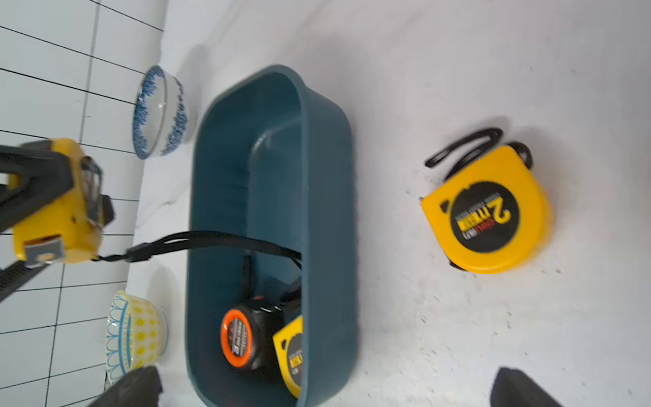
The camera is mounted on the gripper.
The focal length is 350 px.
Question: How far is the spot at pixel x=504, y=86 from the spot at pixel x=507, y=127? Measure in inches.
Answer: 1 inch

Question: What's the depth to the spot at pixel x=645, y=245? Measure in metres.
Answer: 0.16 metres

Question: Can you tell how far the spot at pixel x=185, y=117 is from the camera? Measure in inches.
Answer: 18 inches

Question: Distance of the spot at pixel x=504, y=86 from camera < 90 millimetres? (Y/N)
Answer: N

